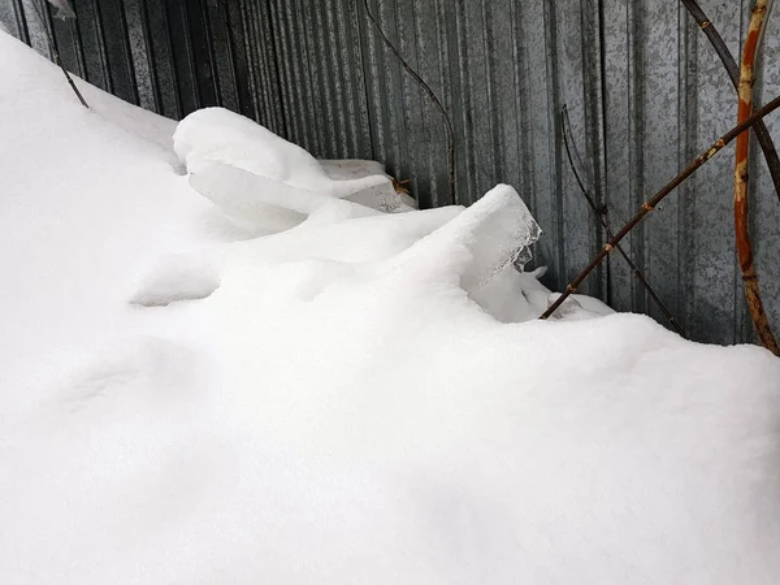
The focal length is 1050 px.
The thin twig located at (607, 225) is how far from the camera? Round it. Roughly 6 feet
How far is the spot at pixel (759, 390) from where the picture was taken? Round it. Roughly 4 feet
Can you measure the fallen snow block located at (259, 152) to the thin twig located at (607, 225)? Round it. Roughly 3 feet
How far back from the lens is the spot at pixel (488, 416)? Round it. Roughly 5 feet
